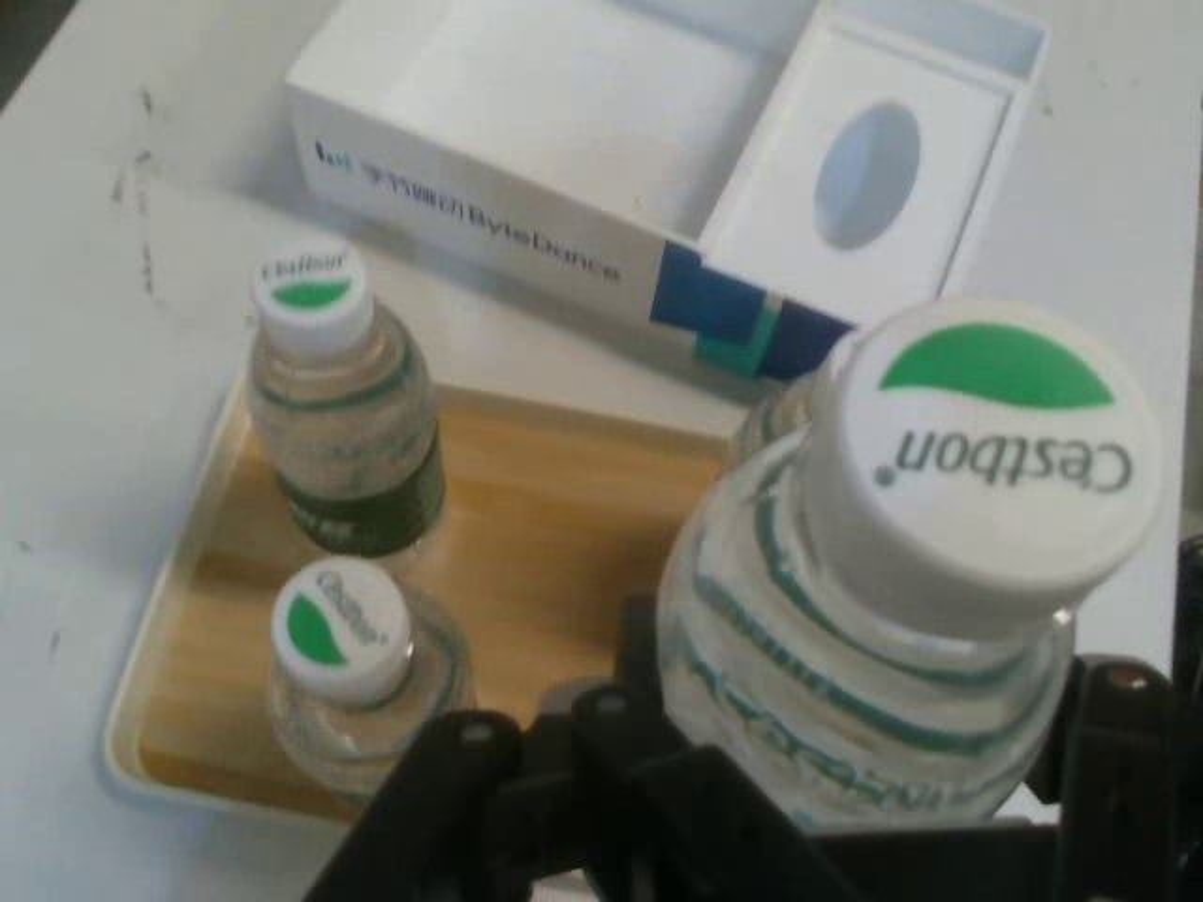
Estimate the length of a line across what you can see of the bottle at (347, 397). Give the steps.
Real size ≈ 5.6 cm
Edges: (256, 428), (426, 371)
Size in pixels = √((426 − 256)² + (428 − 371)²) = 179 px
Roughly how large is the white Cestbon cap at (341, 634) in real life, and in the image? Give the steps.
Real size ≈ 3.5 cm
Edges: (341, 559), (341, 703)
Size in pixels = 703 − 559 = 144 px
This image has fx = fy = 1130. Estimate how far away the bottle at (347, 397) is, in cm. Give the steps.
Depth = focal length × real size ÷ size in pixels = 1130 × 5.6 ÷ 179 = 35.4 cm
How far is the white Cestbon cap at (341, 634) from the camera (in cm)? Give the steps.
Depth = focal length × real size ÷ size in pixels = 1130 × 3.5 ÷ 144 = 27.5 cm
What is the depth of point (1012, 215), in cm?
59.0
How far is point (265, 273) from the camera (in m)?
0.316
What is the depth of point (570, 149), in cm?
58.4
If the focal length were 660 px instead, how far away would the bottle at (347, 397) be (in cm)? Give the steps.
Depth = focal length × real size ÷ size in pixels = 660 × 5.6 ÷ 179 = 20.6 cm
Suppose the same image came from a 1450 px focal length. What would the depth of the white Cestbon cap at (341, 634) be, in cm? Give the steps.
Depth = focal length × real size ÷ size in pixels = 1450 × 3.5 ÷ 144 = 35.2 cm
